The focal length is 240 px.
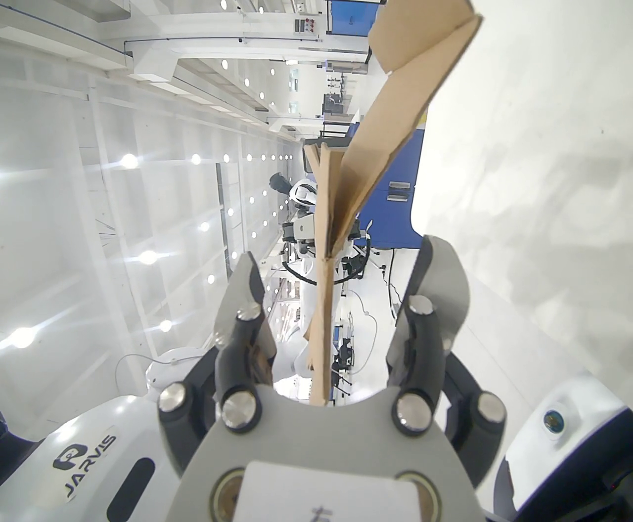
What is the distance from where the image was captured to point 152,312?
4.306 m

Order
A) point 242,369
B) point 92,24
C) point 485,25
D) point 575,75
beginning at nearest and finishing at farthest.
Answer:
1. point 242,369
2. point 575,75
3. point 485,25
4. point 92,24

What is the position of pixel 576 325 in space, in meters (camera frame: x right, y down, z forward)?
(0.228, 0.068, 0.205)

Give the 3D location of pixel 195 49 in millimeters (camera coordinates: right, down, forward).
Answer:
(-2286, -3513, 3860)

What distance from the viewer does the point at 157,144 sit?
433.9 centimetres

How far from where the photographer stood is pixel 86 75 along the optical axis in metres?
3.062

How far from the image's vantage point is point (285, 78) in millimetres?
7029

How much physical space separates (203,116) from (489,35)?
680.7 cm

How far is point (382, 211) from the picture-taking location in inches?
50.33

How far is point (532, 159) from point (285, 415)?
1.167 feet

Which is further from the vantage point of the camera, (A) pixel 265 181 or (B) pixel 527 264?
(A) pixel 265 181

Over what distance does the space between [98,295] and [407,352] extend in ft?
16.065

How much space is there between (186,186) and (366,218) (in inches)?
204.22

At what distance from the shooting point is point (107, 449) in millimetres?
233

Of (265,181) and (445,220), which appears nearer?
(445,220)

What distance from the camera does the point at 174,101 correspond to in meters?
4.711

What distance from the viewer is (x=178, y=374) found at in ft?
1.371

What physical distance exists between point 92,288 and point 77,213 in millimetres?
1131

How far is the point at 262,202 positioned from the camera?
7.916 metres

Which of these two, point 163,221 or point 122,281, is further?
point 163,221

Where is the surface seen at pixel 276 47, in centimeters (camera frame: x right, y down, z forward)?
(-93.3, -380.3, 425.1)

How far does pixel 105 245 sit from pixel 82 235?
379 mm

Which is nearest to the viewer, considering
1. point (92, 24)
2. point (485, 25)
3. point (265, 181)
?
point (485, 25)
